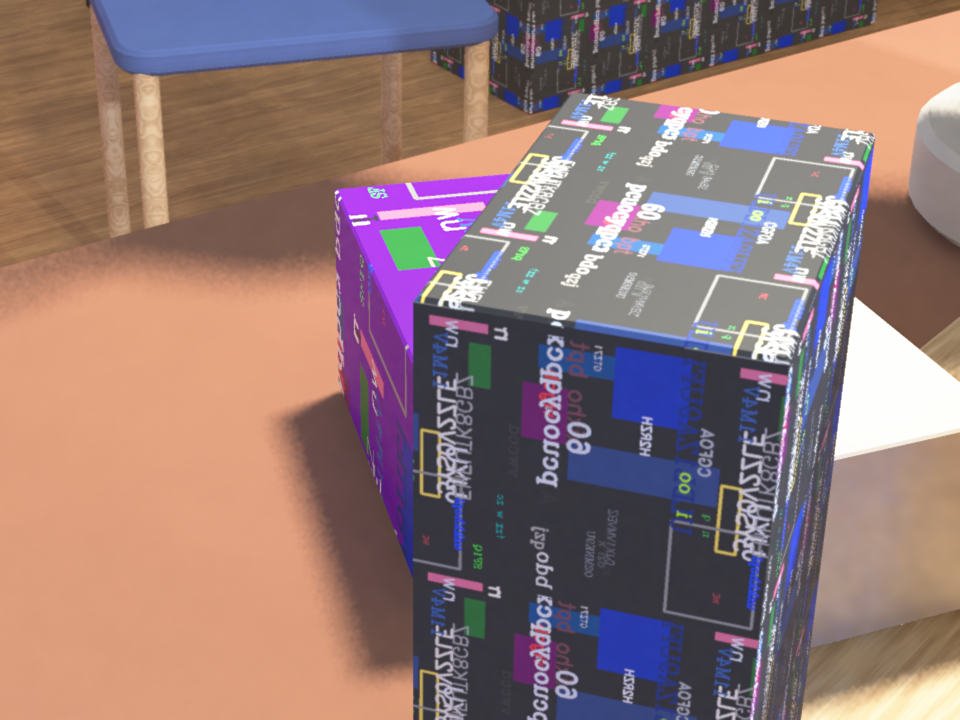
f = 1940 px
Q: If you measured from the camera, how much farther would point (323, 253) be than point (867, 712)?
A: The depth of point (323, 253) exceeds that of point (867, 712) by 9.1 inches.
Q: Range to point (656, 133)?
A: Along the camera's viewing axis, point (656, 133) is 14.9 inches out.
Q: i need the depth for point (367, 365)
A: The z-distance from the camera to point (367, 365) is 23.1 inches.
